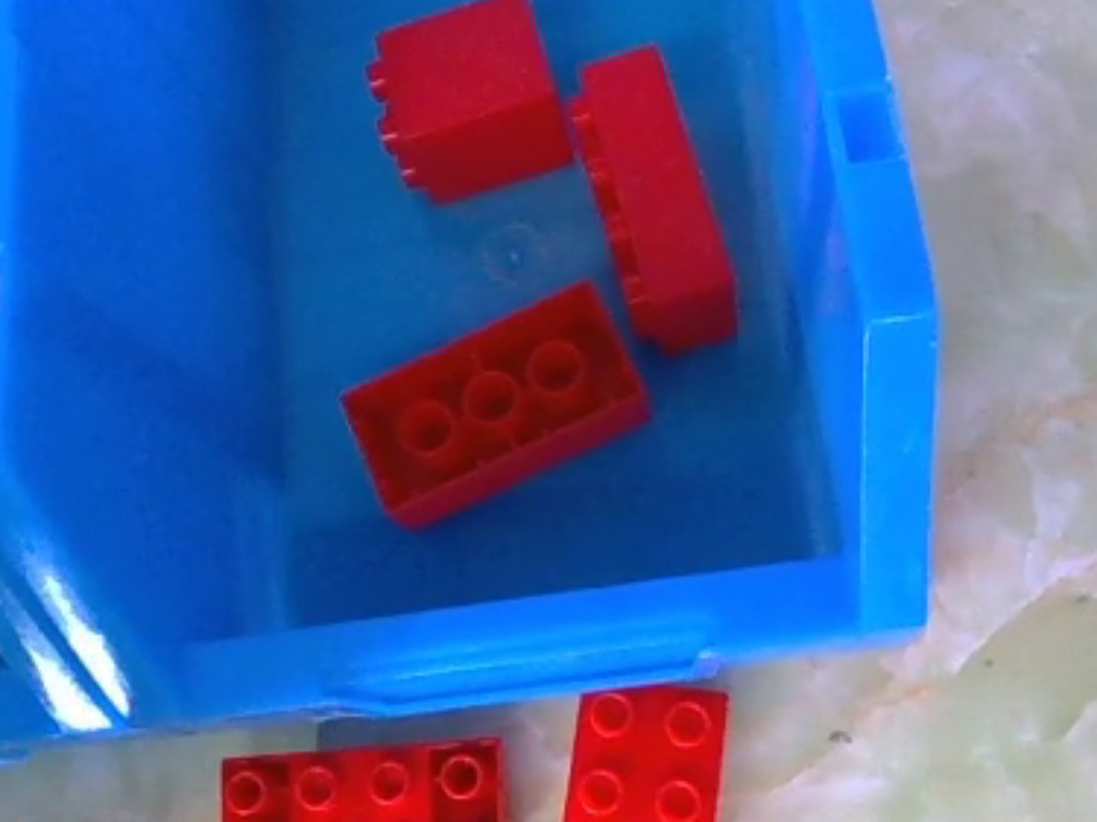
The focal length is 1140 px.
**If you trim the photo inward from its right edge, which gets cut off first, the small red plastic lego brick located at <650, 744> or the long red lego located at <460, 77>?**
the small red plastic lego brick

**If paint floods the photo upward from the bottom, does the small red plastic lego brick located at <650, 744> stay clear of it longer than the long red lego located at <460, 77>?**
no

**If the items were listed from top to bottom as they appear in the image, would the small red plastic lego brick located at <650, 744> come before the long red lego located at <460, 77>?**
no

**If things can only be pushed rightward in the camera's view, which of the small red plastic lego brick located at <650, 744> or the long red lego located at <460, 77> should be pushed to widen the gap between them?**
the small red plastic lego brick

